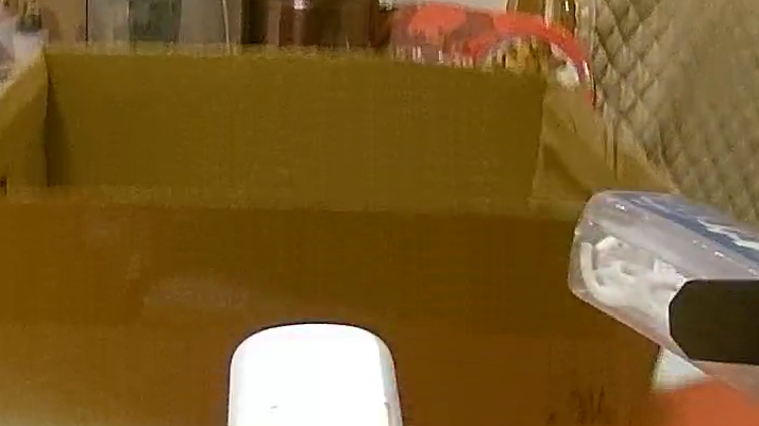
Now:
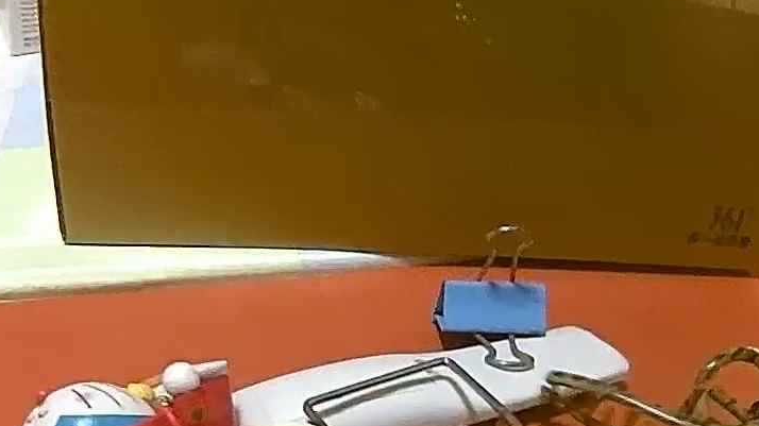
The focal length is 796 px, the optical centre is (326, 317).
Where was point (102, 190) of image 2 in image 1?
out of view
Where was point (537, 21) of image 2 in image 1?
[375, 245]
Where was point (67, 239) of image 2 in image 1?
out of view
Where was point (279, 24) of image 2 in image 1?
[126, 258]
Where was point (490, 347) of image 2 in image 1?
out of view
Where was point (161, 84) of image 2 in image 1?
[26, 309]
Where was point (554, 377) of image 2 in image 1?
out of view
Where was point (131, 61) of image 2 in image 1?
out of view
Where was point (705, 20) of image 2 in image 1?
[553, 228]
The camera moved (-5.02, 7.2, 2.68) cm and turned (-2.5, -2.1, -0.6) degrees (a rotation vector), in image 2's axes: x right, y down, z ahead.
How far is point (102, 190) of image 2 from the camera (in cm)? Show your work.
Same point in image 1: out of view, so can't triangulate
Estimated depth ≈ 32.4 cm
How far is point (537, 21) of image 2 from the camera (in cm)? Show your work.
Same point in image 1: (375, 245)
Lens distortion: too large to triangulate
Estimated depth ≈ 28.3 cm
